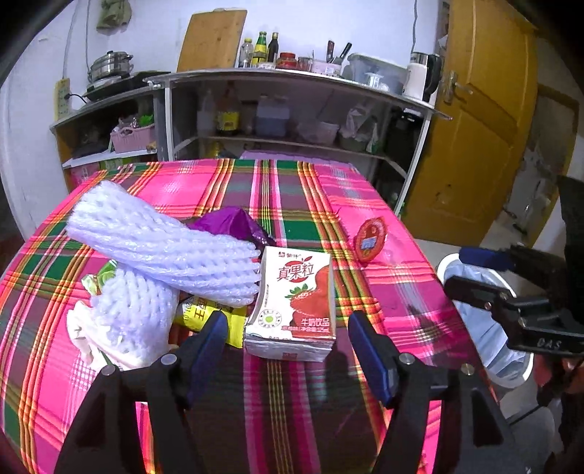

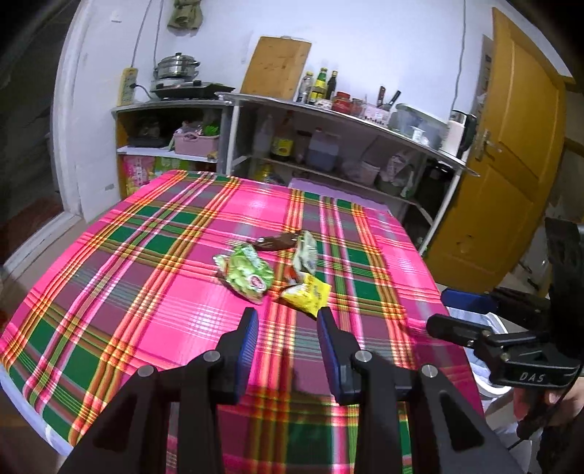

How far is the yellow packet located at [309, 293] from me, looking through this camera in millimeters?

Maybe 228 mm.

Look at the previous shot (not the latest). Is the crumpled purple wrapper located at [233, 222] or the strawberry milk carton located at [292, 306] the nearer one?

That would be the strawberry milk carton.

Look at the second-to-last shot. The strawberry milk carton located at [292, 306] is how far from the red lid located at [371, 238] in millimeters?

Best guess: 110 mm.

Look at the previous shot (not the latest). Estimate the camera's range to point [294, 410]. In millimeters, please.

I'd estimate 112 mm.

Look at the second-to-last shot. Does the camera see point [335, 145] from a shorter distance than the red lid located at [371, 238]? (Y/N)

N

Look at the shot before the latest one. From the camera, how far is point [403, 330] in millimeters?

Around 161 mm.

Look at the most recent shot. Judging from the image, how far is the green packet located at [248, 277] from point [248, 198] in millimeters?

The distance is about 245 mm.

